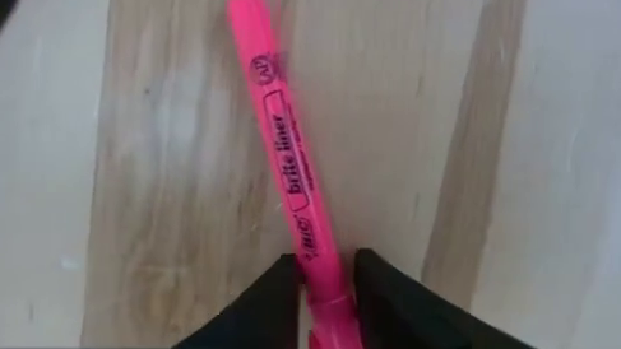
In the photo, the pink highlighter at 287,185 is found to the left of the gripper.
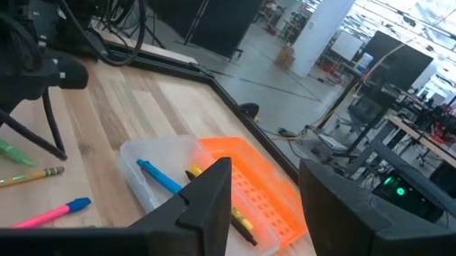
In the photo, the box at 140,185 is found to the left of the gripper.
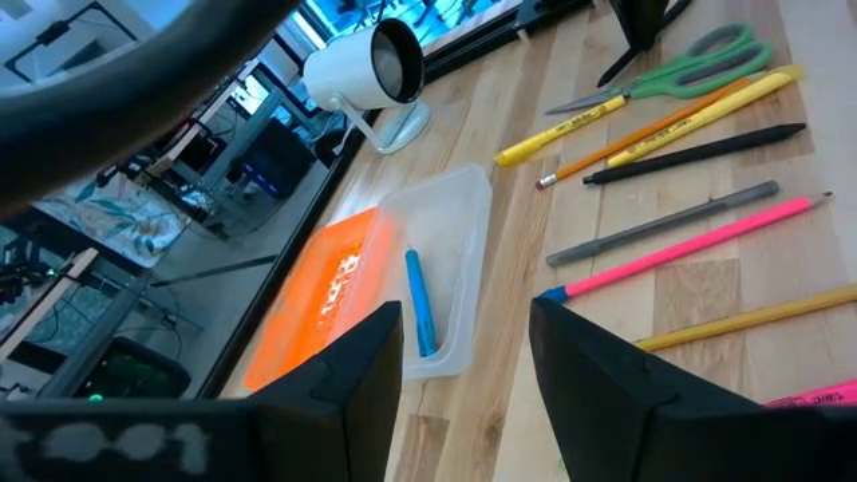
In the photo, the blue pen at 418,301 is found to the left of the gripper.
